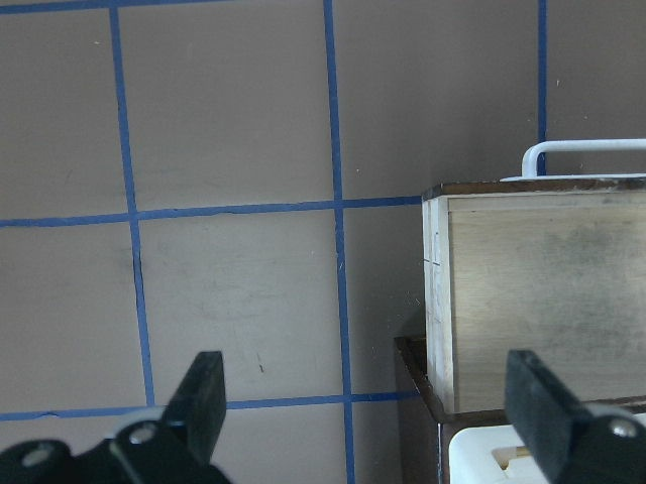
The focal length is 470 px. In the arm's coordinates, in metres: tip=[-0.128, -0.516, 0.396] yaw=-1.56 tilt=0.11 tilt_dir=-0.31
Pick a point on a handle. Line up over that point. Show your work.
Handle: at (577, 145)
Where the gripper would land: (336, 240)
Error right in the picture ≈ 0.201 m
Error up in the picture ≈ 0.092 m
Picture right, in the arm's axes = (cos(yaw), sin(yaw)) = (cos(-1.56), sin(-1.56)) = (0.011, -1.000)
Picture up, in the arm's axes = (-sin(yaw), cos(yaw)) = (1.000, 0.011)
Move = error right · picture right + error up · picture up = 0.201 · (0.011, -1.000) + 0.092 · (1.000, 0.011) = (0.094, -0.200) m
Goal = tip + move = (-0.128, -0.516) + (0.094, -0.200) = (-0.034, -0.716) m
Distance to move = √(0.094² + (-0.200)²) = 0.221 m
Lined up already (within 0.02 m)? 0.221 ≥ 0.02, so no
